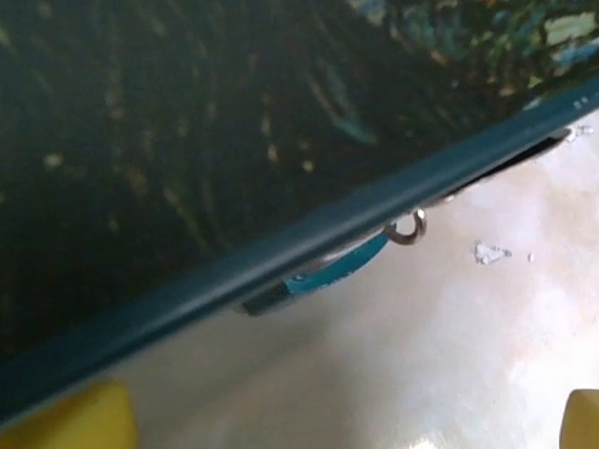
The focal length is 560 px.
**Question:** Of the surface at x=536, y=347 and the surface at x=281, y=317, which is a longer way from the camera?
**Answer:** The surface at x=536, y=347

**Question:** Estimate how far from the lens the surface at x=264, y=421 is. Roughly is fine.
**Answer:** 11 centimetres

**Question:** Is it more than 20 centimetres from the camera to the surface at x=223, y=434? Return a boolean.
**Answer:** False

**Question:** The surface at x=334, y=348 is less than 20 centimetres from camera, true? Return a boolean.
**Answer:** True

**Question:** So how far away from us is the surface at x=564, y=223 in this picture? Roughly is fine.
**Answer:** 15 centimetres

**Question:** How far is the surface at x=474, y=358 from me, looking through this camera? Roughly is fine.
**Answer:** 13 centimetres

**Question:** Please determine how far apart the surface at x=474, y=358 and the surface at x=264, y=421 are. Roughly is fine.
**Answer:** 5 centimetres

